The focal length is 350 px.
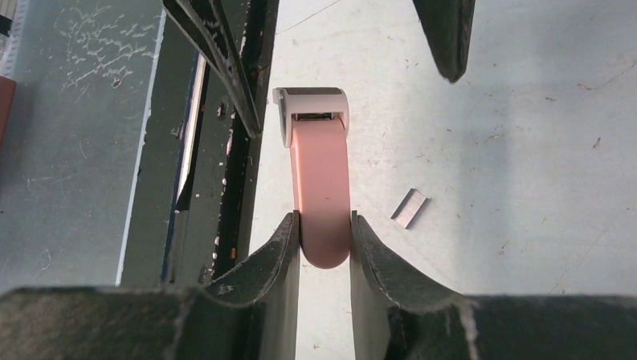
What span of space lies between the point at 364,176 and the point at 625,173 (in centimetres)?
15.6

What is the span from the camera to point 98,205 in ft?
1.301

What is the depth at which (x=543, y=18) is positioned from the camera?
222mm

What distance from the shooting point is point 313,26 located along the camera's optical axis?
0.307 m

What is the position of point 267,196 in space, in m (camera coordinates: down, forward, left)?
(0.014, 0.298, 0.044)

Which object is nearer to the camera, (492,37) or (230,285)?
(230,285)

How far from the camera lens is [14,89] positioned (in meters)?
0.542

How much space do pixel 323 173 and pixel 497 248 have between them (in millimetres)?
137

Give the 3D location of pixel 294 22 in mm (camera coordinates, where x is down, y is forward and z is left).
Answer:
(-145, 318, 22)

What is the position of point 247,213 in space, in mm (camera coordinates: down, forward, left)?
(30, 310, 63)

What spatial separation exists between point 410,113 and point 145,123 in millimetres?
288

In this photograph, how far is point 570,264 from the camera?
0.192 m

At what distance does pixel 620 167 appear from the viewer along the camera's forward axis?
189mm

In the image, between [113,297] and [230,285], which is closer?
[113,297]

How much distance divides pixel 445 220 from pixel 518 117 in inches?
3.19

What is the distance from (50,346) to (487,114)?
0.246 metres

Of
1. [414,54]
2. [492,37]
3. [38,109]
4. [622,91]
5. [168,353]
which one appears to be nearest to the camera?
[168,353]

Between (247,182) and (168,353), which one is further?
(247,182)

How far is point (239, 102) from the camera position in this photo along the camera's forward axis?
13.3cm

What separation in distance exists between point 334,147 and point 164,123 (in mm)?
285

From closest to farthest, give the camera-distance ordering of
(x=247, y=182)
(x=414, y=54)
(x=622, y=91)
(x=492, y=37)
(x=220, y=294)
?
(x=220, y=294)
(x=622, y=91)
(x=492, y=37)
(x=414, y=54)
(x=247, y=182)

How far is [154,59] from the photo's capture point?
396mm

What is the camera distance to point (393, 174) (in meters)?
0.250
